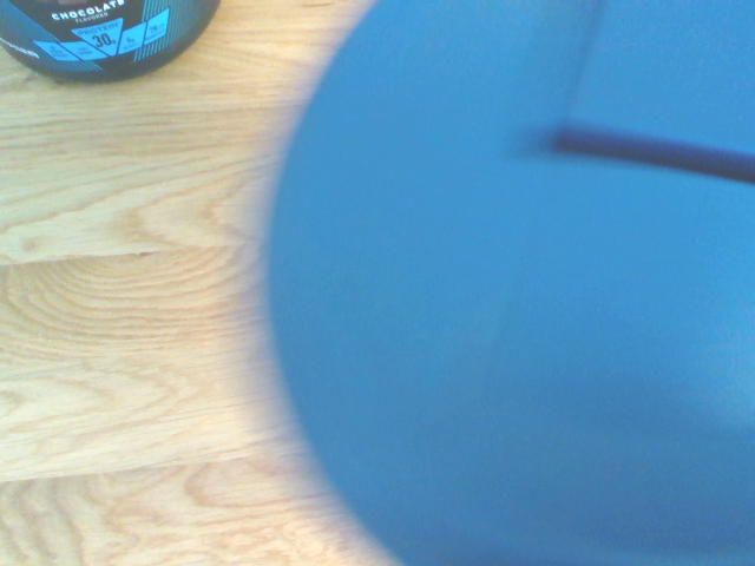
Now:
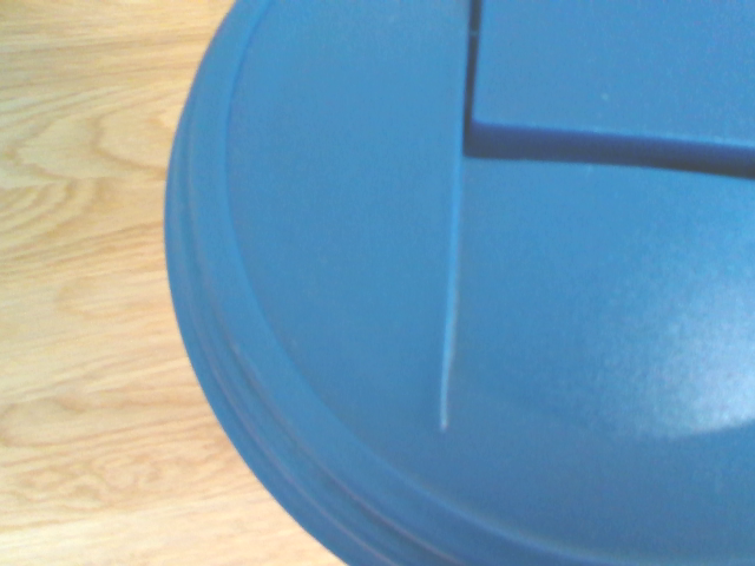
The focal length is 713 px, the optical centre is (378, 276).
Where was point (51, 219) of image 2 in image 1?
[241, 278]
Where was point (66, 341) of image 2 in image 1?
[256, 401]
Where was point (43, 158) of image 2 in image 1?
[232, 216]
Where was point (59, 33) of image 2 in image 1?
[245, 92]
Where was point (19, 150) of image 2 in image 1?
[210, 208]
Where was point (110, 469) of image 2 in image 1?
[300, 536]
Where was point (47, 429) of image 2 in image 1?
[240, 490]
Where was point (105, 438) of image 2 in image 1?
[295, 502]
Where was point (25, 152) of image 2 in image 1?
[215, 210]
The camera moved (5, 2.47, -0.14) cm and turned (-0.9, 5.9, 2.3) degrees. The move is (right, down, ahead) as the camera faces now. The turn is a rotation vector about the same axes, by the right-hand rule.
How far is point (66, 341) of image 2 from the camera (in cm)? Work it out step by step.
Match in image 1: (256, 401)
Lens distortion: small
With the camera's turn undone = (256, 401) rotated by (0.9, -5.9, -2.3) degrees = (184, 399)
Disparity in x = 184 − 66 = 118 px
Pixels from centre = 184 − 378 = -194 px
Depth = (focal length × move right − pixels from centre × move ahead) / disparity = (713 × 5 − (-194) × (-0.14)) / 118 = (3565 − 27.16) / 118 = 3537.84 / 118 = 30.0 cm
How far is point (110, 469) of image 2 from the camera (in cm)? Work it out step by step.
Match in image 1: (300, 536)
Lens distortion: small
With the camera's turn undone = (300, 536) rotated by (0.9, -5.9, -2.3) degrees = (236, 532)
Disparity in x = 236 − 110 = 126 px
Pixels from centre = 236 − 378 = -142 px
Depth = (focal length × move right − pixels from centre × move ahead) / disparity = (713 × 5 − (-142) × (-0.14)) / 126 = (3565 − 19.88) / 126 = 3545.12 / 126 = 28.1 cm
